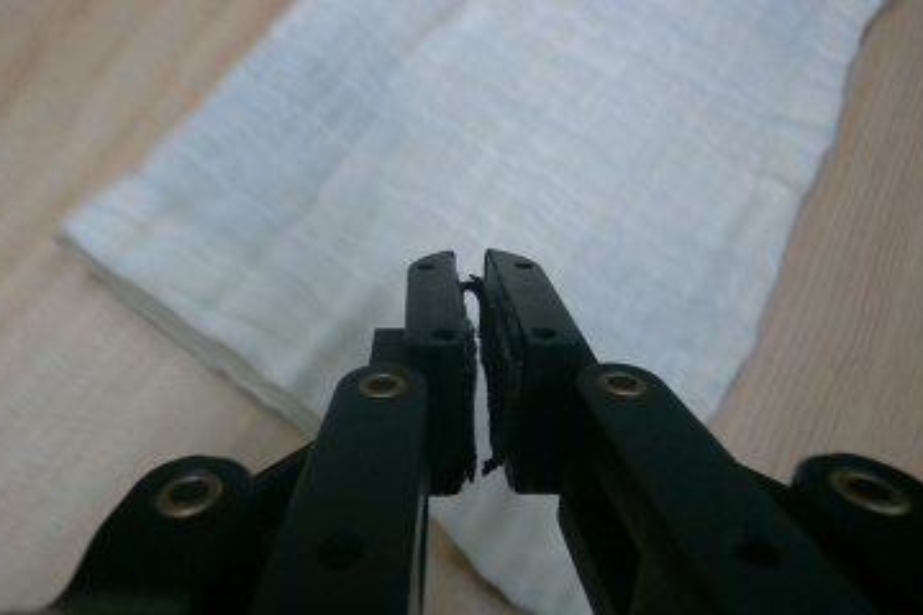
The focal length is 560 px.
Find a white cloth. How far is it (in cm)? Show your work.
Position in the image: (596, 134)
Edges: (73, 215), (793, 215)
Size in pixels = 793 - 73 = 720 px
True size ~ 19.6 cm
Distance = focal length * true size / size in pixels = 560 * 19.6 / 720 = 15.2 cm
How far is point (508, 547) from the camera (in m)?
0.12
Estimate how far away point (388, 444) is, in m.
0.06
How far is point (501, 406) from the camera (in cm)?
9.0
